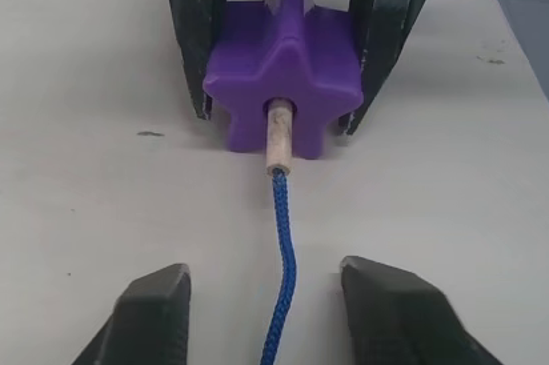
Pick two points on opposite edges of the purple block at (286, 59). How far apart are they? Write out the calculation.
Real span ≈ 3.2 cm
Edge pixels: (211, 52), (359, 67)
Span in pixels = √((359 - 211)² + (67 - 52)²) = 149 px
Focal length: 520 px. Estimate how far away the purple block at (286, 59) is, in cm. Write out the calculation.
Distance = focal length × real span / span in pixels = 520 × 3.2 / 149 = 11.2 cm
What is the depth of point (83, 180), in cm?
11.9
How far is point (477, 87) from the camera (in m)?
0.141
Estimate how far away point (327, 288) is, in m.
0.104
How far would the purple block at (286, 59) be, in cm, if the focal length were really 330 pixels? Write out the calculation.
Distance = focal length × real span / span in pixels = 330 × 3.2 / 149 = 7.1 cm
